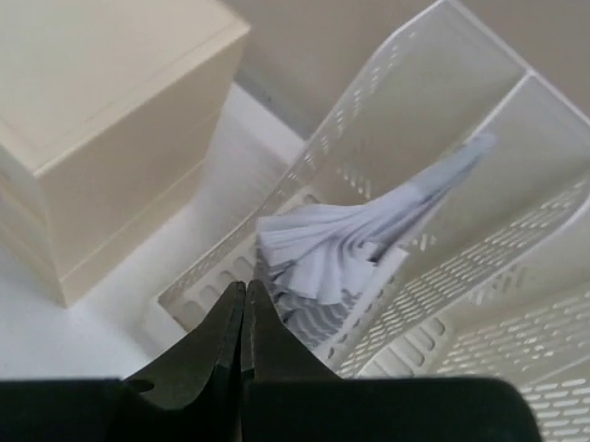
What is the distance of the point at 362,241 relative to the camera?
0.261 m

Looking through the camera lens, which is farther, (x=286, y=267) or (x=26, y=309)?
(x=26, y=309)

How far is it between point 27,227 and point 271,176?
0.301 metres

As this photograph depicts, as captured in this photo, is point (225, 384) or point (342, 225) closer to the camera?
point (225, 384)

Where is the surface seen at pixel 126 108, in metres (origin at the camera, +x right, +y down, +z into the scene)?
(-0.092, -0.061, 0.262)

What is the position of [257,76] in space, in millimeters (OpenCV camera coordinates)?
(-48, -182, 621)

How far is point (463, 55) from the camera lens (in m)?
0.359

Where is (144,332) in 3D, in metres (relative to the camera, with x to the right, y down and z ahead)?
(-0.139, 0.103, 0.445)

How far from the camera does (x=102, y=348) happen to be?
0.427 meters

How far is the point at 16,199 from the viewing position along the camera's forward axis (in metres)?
0.286

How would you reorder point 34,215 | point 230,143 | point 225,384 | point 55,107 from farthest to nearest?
point 230,143, point 34,215, point 55,107, point 225,384

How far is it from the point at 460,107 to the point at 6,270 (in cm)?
41.0

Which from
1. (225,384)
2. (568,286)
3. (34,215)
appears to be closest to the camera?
(225,384)

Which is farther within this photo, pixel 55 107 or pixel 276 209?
pixel 276 209

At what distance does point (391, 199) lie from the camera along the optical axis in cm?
27.5

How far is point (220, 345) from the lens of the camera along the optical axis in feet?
0.304

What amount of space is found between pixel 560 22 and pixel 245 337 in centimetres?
40.5

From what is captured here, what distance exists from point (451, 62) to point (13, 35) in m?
0.290

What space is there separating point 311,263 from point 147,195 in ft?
0.619

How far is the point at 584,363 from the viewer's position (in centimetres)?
43.6

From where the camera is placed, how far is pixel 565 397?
1.420ft

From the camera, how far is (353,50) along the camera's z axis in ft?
1.691

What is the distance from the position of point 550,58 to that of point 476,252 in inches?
6.65
